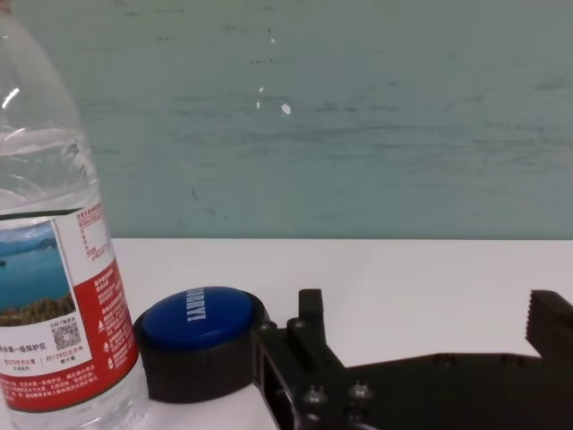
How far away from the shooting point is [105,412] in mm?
251

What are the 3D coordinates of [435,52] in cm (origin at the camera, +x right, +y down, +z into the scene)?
(11.3, -13.6, 43.7)

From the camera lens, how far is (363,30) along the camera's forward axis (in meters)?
0.446

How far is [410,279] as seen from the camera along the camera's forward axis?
41.8cm

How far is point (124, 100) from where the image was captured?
0.527 metres

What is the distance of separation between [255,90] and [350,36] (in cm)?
9.6

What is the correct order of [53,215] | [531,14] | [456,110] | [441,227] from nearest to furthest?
1. [53,215]
2. [531,14]
3. [456,110]
4. [441,227]

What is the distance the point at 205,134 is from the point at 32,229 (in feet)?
1.022

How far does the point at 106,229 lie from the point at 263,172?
0.896 ft

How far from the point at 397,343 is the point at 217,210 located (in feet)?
0.864

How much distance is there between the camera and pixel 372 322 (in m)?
0.362

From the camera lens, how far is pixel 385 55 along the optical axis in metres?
0.448

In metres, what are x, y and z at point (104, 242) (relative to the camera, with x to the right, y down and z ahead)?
(-0.086, 0.009, 0.247)

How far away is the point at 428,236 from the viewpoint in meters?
0.490

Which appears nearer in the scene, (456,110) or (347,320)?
(347,320)

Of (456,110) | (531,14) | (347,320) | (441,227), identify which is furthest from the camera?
(441,227)

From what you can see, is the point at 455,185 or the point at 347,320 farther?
the point at 455,185

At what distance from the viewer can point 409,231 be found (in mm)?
493

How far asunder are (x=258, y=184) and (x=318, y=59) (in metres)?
0.128

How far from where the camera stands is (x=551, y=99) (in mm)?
426

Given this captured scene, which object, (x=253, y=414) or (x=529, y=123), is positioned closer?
(x=253, y=414)

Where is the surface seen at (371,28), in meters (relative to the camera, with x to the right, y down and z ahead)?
(0.062, -0.158, 0.444)

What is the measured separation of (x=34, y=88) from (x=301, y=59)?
281 mm
